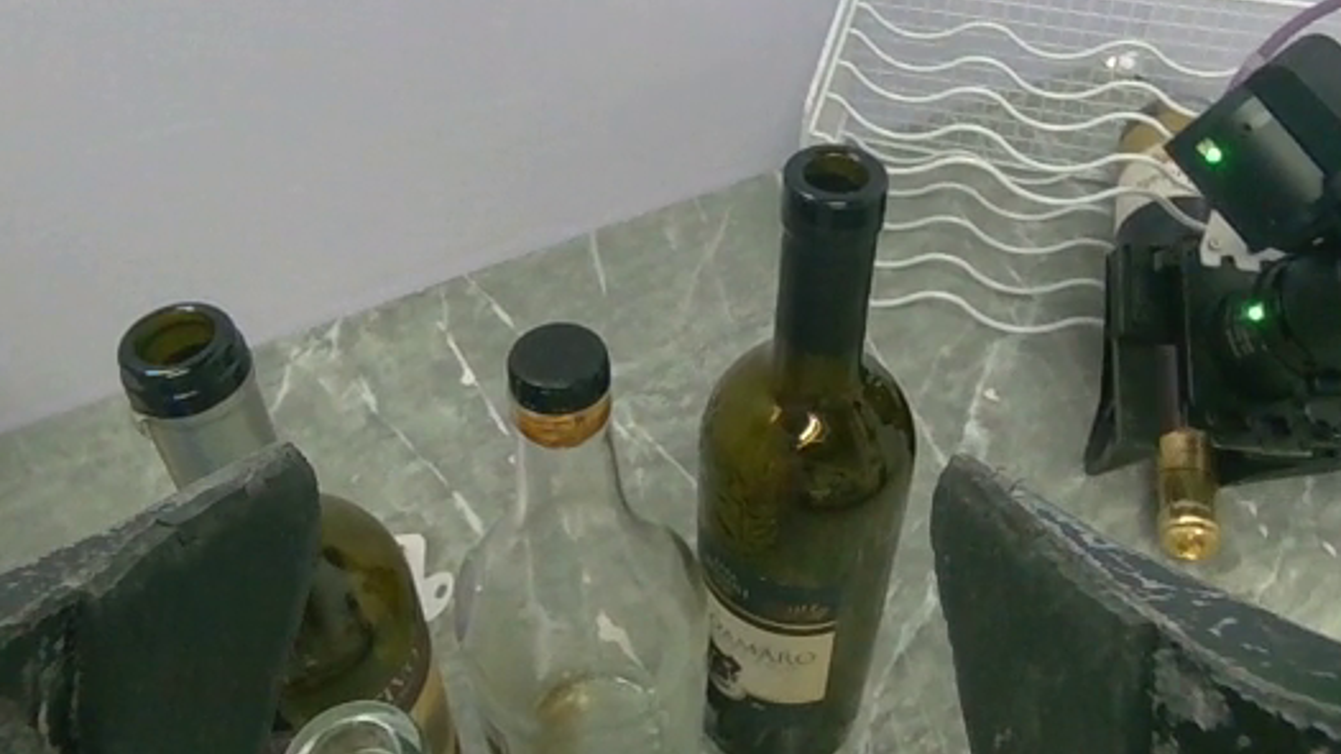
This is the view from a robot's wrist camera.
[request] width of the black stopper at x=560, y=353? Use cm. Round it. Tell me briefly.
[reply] 3 cm or so.
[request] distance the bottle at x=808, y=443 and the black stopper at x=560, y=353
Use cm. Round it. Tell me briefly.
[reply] Straight line: 9 cm.
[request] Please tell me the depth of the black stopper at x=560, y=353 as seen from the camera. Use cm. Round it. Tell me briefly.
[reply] Around 31 cm.
